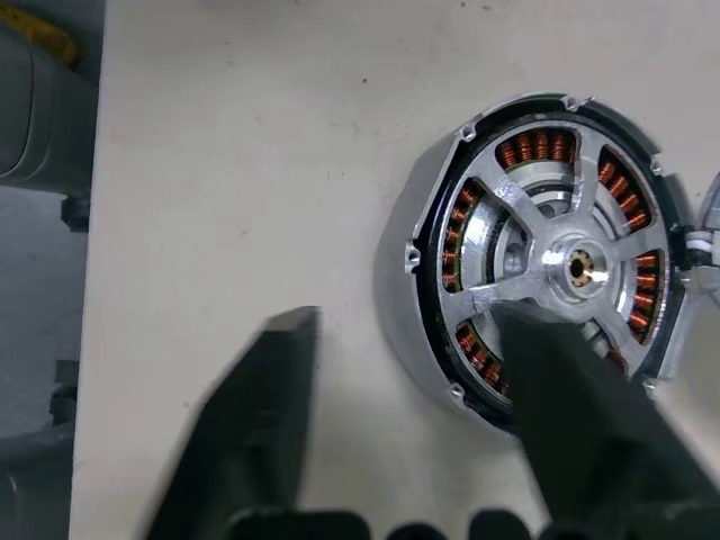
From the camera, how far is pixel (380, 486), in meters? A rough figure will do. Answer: approximately 0.13 m
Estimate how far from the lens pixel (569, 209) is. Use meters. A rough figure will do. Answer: approximately 0.12 m
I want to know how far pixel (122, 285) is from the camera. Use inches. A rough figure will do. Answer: approximately 4 in
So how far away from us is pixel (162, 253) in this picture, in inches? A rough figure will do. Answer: approximately 5 in
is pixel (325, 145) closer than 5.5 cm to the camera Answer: no
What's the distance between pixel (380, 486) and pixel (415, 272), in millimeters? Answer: approximately 68 mm
